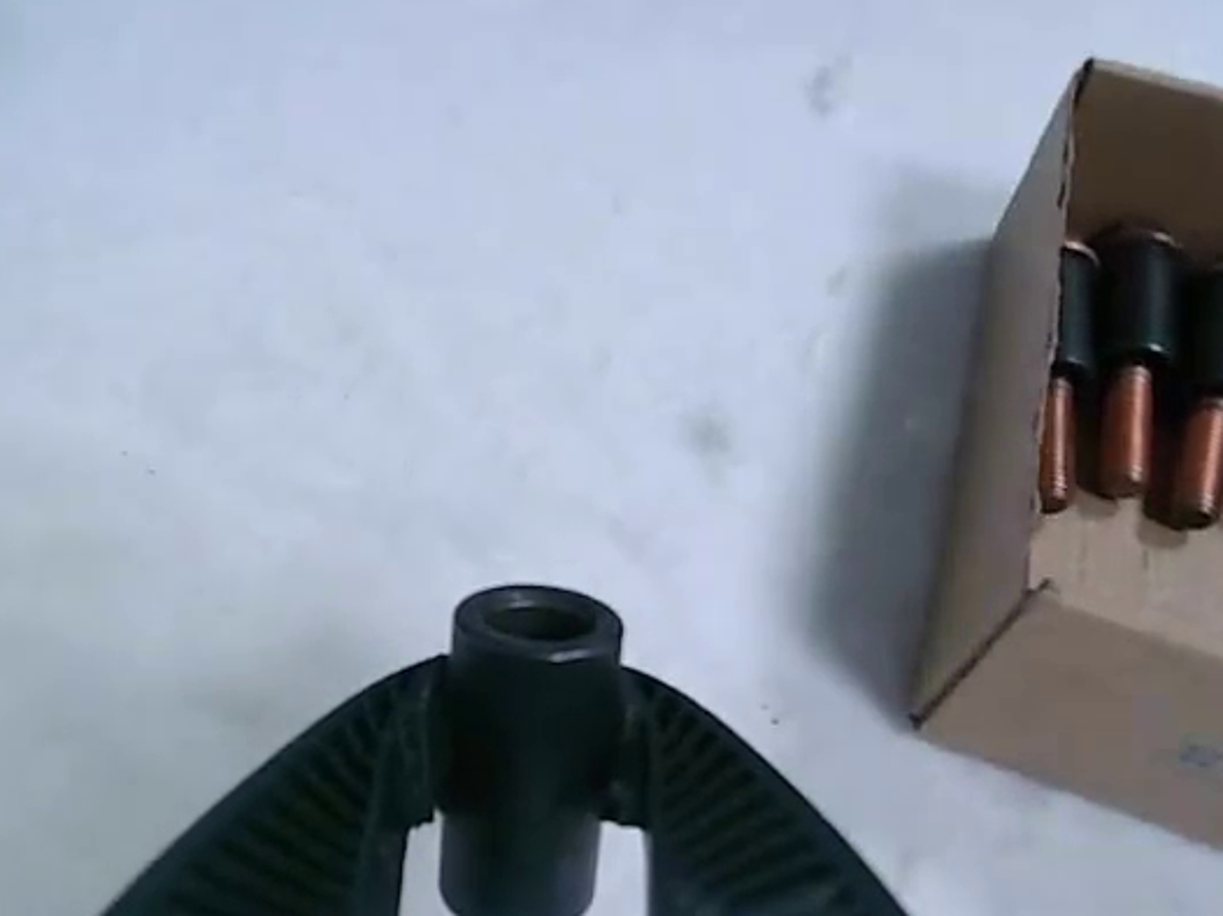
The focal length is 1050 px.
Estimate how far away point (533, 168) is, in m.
0.28
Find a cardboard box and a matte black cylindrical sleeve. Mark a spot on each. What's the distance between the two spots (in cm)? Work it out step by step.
Cardboard box: pixel (1096, 659), depth ≈ 15.8 cm
Matte black cylindrical sleeve: pixel (528, 717), depth ≈ 11.5 cm
Offset in the image plane ≈ 8.3 cm
Depth offset = 15.8 - 11.5 = 4.3 cm
Total distance = sqrt(offset in the image plane^2 + depth offset^2) = sqrt(8.3^2 + 4.3^2) = 9.3 cm
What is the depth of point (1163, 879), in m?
0.18
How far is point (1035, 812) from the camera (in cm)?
18.9
